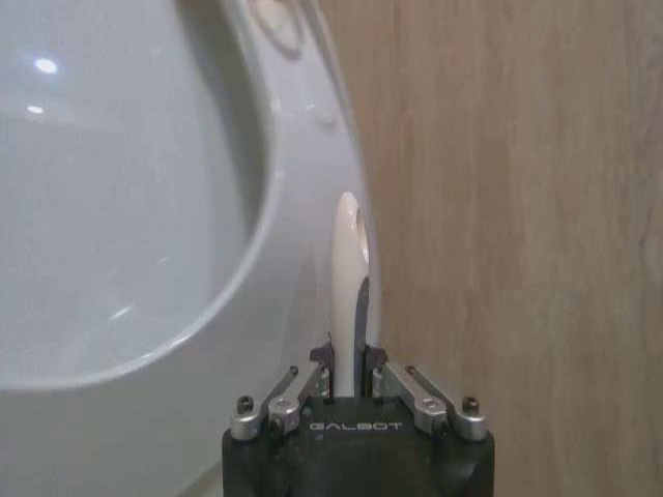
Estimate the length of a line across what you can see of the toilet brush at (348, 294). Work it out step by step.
Physical size: about 2.0 cm
Opposite edges: (331, 294), (368, 295)
Apparent size = sqrt((368 - 331)^2 + (295 - 294)^2) = 37 px
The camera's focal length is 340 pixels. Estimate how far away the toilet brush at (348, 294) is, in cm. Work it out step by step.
Distance = focal length * physical size / apparent size = 340 * 2.0 / 37 = 18.4 cm
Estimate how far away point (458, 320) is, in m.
0.504
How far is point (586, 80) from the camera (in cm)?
40.9
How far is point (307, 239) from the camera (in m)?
0.209
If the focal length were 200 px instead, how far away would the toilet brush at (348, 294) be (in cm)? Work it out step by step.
Distance = focal length * physical size / apparent size = 200 * 2.0 / 37 = 10.8 cm
